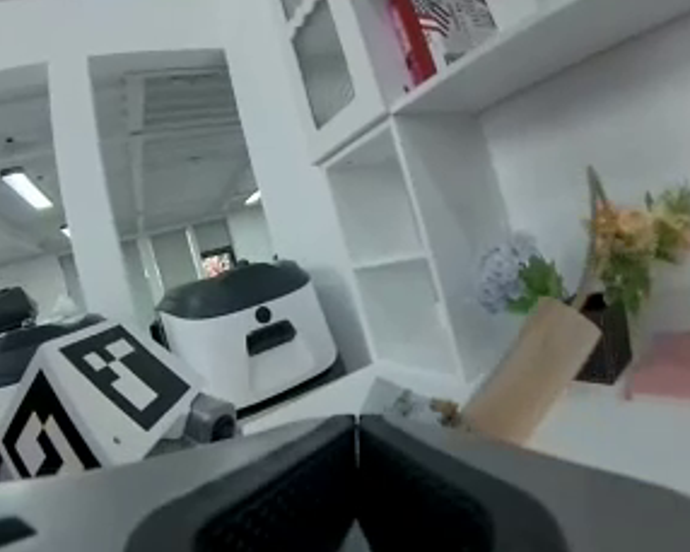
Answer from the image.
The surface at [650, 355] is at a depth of 444 millimetres.
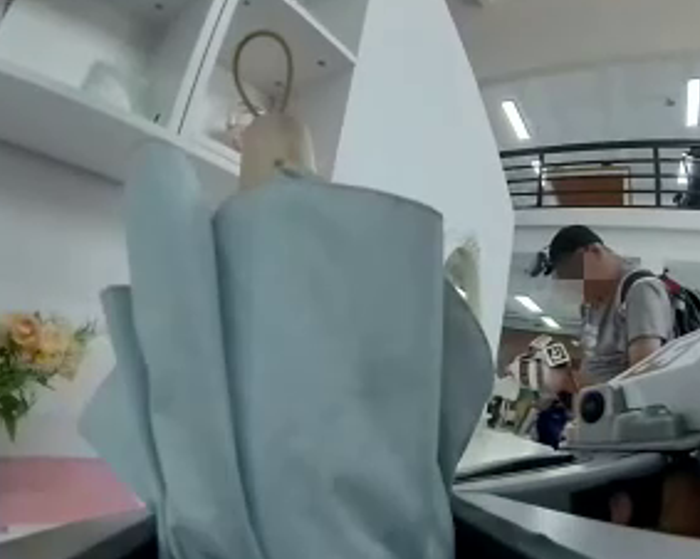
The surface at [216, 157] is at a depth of 451 millimetres.
